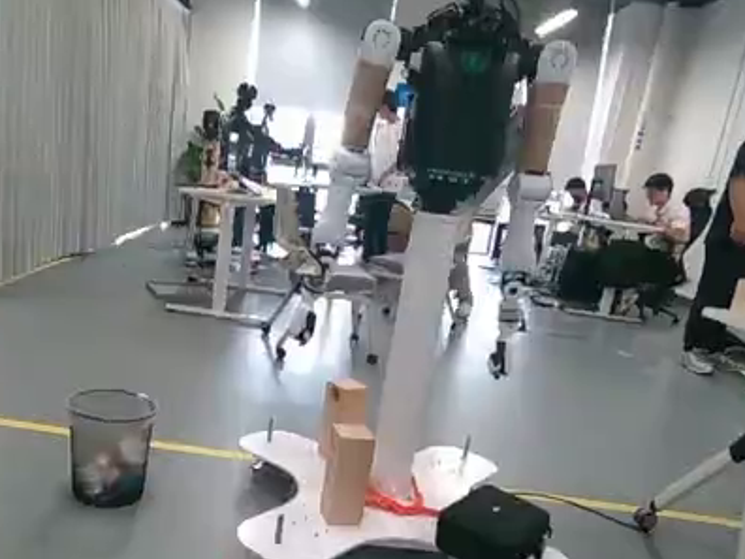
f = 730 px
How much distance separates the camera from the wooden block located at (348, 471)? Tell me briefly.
Close to 72.4 in.
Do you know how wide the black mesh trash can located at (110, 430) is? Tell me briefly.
Close to 8.7 in.
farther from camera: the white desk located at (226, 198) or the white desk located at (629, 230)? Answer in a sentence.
I think the white desk located at (629, 230).
